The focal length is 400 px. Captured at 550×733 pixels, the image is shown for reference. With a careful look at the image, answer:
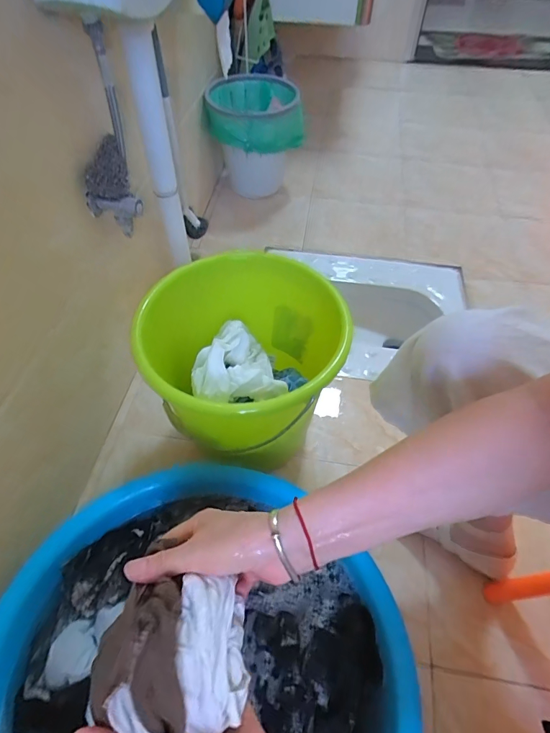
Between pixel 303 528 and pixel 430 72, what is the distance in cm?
222.2

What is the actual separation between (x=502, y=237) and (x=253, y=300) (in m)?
0.886

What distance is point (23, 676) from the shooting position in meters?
0.483

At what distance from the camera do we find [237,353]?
2.209 feet

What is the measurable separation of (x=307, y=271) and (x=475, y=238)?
766 millimetres

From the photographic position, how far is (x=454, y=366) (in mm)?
378

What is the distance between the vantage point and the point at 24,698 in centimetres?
47.0

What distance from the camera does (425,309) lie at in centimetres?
109.9

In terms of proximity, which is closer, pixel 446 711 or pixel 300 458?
pixel 446 711

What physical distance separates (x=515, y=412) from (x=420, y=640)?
1.630 ft

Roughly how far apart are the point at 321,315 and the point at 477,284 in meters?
0.623

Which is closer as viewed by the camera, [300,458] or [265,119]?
[300,458]

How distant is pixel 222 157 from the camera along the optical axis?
122.9 centimetres

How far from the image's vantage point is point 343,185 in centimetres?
133.7

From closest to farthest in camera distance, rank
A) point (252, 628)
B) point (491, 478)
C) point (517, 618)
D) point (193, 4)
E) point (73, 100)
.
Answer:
point (491, 478) → point (252, 628) → point (73, 100) → point (517, 618) → point (193, 4)

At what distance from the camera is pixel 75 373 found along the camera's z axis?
75.0 cm

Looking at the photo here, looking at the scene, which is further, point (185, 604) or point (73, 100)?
point (73, 100)

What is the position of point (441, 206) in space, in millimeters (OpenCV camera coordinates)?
(539, -518, 1300)

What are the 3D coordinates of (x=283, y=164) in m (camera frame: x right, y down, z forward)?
(0.024, -0.582, 1.159)

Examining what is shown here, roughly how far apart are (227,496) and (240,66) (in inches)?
48.07

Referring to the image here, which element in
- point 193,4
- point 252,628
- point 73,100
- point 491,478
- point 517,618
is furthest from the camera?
point 193,4

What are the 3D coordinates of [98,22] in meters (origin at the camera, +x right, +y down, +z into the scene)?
(-0.214, -0.417, 0.488)

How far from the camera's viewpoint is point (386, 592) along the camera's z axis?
1.713ft
